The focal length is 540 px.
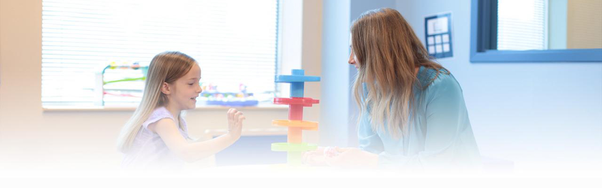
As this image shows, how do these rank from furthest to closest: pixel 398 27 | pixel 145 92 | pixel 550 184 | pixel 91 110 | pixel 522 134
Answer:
1. pixel 91 110
2. pixel 522 134
3. pixel 145 92
4. pixel 398 27
5. pixel 550 184

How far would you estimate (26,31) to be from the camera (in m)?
2.38

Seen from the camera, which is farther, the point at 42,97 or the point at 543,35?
the point at 42,97

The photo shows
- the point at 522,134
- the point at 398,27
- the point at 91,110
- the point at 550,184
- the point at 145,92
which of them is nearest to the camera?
the point at 550,184

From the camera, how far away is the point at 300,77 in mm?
1171

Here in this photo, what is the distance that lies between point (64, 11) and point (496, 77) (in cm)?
203

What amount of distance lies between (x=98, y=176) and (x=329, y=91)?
2674 millimetres

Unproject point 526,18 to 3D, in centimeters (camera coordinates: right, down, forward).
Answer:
(93, -31, 223)

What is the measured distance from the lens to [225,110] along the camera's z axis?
284 centimetres

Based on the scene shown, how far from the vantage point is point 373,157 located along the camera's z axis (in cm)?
128

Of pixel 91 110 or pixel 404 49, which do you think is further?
pixel 91 110

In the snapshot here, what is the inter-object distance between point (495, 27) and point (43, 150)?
208 centimetres

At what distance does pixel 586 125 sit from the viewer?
6.03 ft

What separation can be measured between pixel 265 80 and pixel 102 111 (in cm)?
97

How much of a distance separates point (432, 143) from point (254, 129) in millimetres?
1704

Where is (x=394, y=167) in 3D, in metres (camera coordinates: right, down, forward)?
(0.22, 0.18, 1.30)

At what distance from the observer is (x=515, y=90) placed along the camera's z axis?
210 centimetres

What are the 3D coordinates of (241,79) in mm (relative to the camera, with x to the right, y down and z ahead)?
(-345, -84, 3129)

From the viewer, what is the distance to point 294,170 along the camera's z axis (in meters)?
1.16

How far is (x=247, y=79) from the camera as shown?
3.14 meters

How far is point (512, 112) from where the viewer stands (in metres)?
2.12

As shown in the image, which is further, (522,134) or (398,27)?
(522,134)

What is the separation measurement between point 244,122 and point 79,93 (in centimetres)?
85
